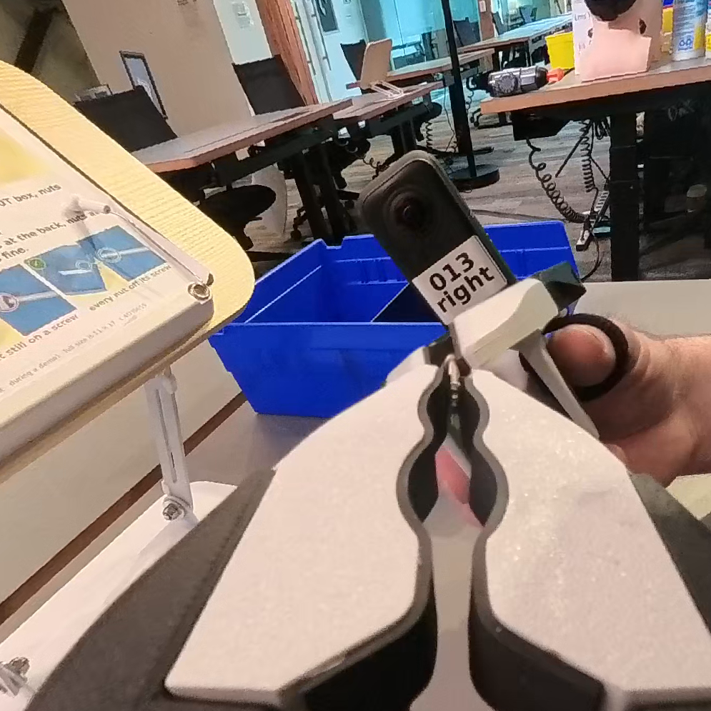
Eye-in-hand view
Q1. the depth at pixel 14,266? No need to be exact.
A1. approximately 13 in

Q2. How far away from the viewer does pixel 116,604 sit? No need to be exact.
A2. approximately 3 in

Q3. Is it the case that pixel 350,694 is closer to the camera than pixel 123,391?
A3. yep

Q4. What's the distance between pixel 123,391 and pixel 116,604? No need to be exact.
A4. approximately 10 in

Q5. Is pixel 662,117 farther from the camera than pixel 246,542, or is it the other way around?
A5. pixel 662,117

